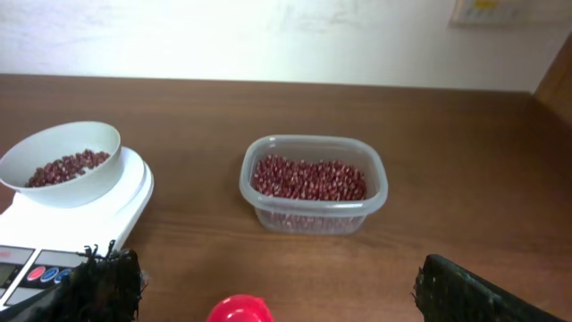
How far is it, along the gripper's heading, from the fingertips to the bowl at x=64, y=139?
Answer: 27.3 centimeters
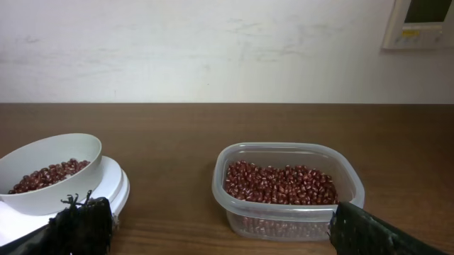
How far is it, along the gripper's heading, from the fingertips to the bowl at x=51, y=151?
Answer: 20.7 centimeters
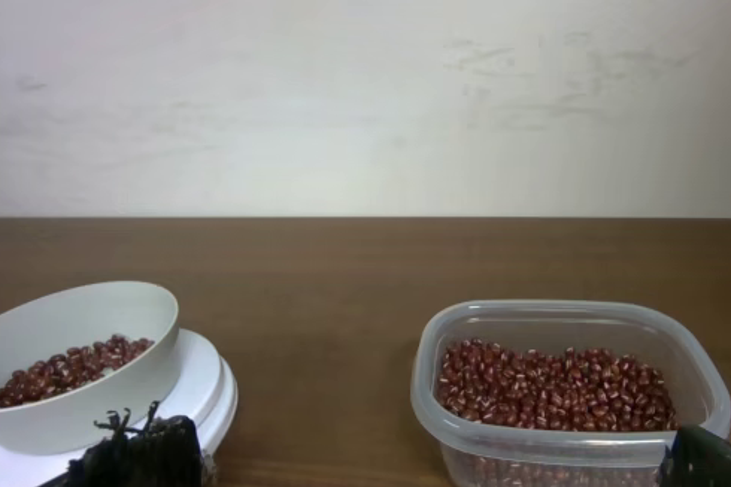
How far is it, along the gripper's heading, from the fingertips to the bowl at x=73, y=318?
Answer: 20.7 centimeters
